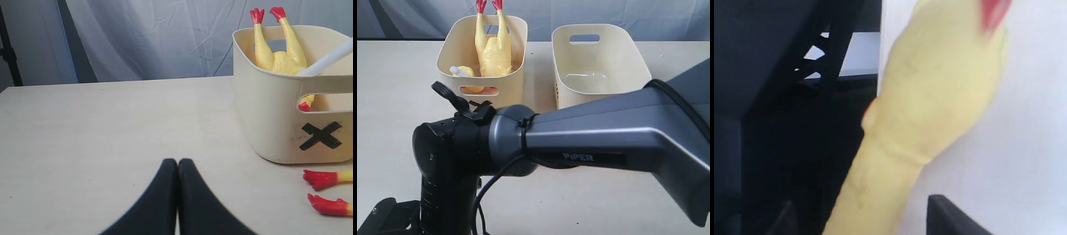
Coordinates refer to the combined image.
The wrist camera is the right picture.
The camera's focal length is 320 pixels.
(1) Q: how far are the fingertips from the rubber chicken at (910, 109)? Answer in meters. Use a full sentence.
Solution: Measured from the fingertips, the rubber chicken at (910, 109) is 0.047 m away.
